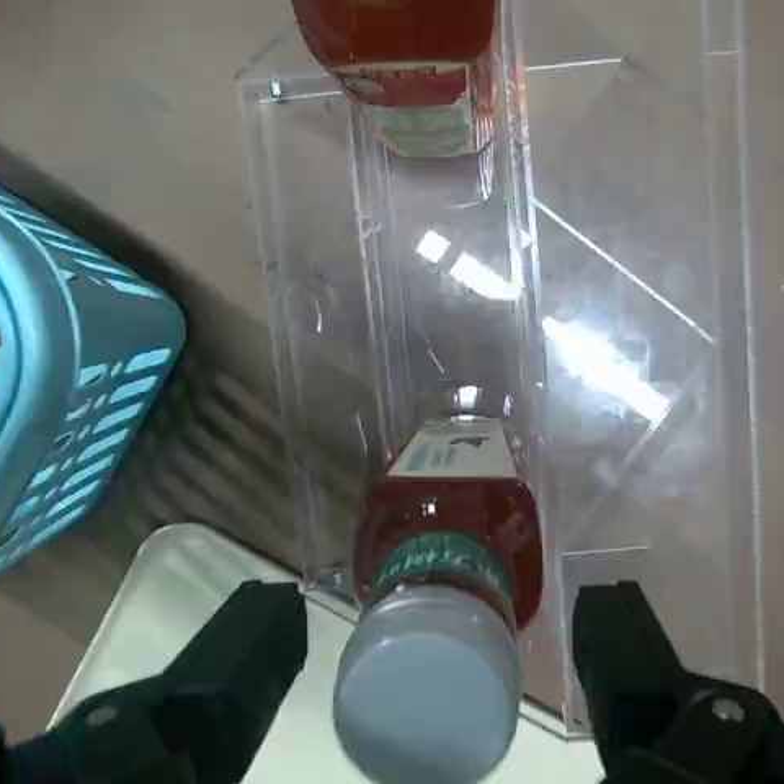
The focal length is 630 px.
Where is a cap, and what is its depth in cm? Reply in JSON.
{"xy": [428, 685], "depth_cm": 12.9}
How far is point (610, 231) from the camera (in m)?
0.39
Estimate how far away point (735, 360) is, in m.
0.40
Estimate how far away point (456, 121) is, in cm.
25.5
